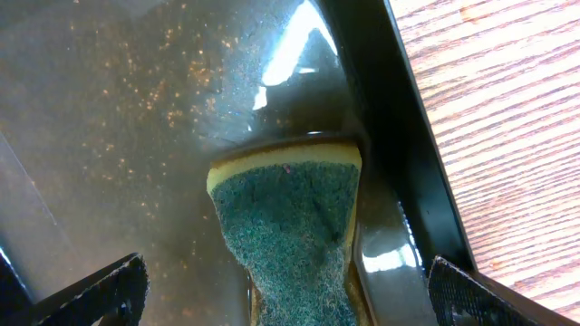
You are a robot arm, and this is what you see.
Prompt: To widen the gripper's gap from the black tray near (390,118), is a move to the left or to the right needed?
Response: Left.

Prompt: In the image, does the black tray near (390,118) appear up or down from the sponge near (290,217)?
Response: Up.

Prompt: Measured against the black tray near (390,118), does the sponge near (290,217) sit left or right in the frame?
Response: Left.

